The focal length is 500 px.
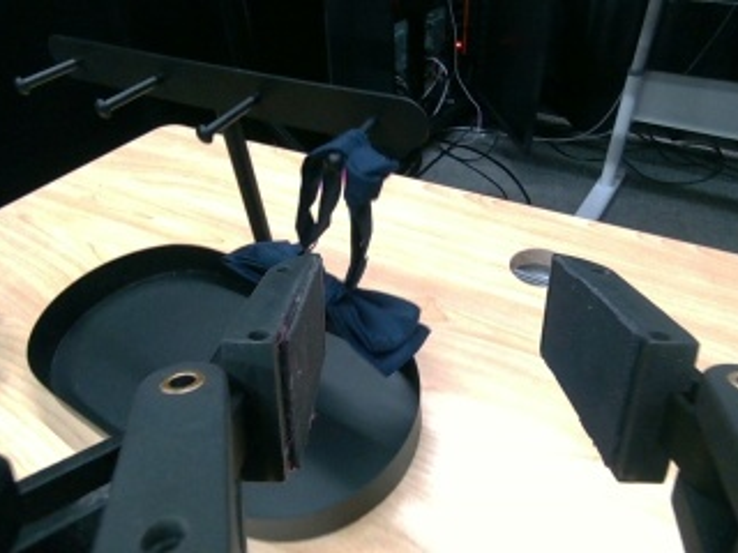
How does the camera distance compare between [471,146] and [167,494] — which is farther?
[471,146]

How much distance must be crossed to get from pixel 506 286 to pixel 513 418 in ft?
0.397

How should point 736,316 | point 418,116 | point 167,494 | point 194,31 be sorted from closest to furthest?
point 167,494 < point 418,116 < point 736,316 < point 194,31

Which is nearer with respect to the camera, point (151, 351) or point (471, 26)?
point (151, 351)

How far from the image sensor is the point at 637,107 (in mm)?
1403

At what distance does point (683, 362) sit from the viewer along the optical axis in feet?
0.220

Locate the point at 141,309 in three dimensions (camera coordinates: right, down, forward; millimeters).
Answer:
(-182, 27, 412)

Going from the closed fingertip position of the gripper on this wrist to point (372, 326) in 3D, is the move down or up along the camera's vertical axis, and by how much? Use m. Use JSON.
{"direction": "down", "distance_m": 0.021}

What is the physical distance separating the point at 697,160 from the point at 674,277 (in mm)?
1655

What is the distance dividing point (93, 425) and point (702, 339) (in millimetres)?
400

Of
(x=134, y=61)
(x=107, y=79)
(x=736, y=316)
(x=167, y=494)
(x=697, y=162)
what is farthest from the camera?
(x=697, y=162)

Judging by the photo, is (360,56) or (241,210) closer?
(241,210)

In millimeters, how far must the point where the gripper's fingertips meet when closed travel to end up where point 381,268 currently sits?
317

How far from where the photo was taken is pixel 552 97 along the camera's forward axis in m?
1.896

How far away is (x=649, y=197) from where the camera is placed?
156.8 centimetres

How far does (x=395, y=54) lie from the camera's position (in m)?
1.678

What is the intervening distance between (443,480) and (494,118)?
1801mm

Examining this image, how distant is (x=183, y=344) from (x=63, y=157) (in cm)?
102.2

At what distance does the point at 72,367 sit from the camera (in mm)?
373

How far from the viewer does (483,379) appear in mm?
331

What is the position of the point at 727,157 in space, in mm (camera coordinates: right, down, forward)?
(1254, -415, 1678)

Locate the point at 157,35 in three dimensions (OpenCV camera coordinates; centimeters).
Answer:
(-53.3, -61.1, 128.9)

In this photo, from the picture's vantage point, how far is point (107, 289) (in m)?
0.425

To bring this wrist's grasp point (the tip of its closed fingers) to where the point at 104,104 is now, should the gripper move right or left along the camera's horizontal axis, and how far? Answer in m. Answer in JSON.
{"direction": "left", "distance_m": 0.145}

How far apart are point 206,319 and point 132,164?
0.321 meters

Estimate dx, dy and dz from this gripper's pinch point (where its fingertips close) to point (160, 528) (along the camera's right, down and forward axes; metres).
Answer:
(-0.034, 0.017, -0.065)

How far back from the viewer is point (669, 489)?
26.4 centimetres
